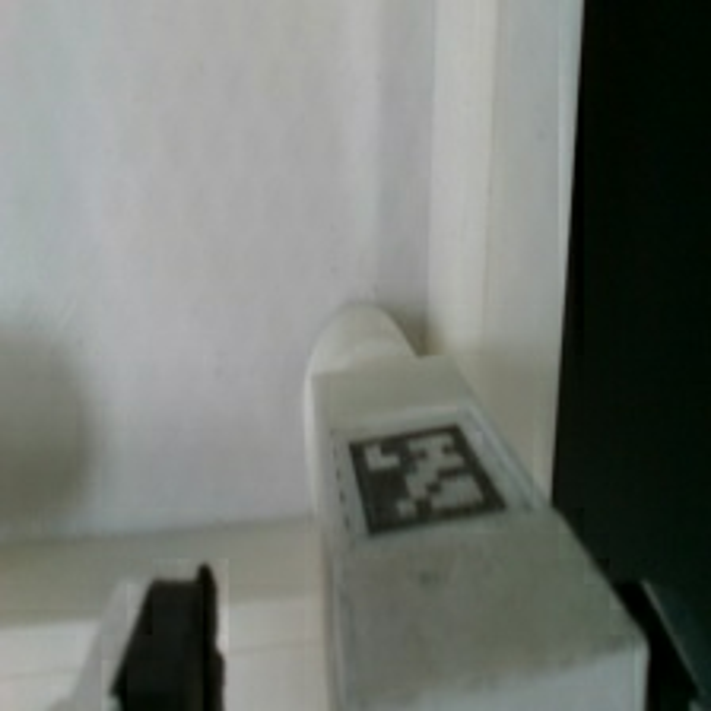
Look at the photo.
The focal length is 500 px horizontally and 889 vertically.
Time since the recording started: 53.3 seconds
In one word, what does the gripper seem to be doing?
Grasping
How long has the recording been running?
The recording has been running for 53.3 seconds.
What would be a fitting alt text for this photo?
A pale block with a printed square marker sits between dark gripper fingers in front of a whitish surface.
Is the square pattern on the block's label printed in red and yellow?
No, the pattern on the label is black and white.
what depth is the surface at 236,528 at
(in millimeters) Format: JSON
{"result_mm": 140}
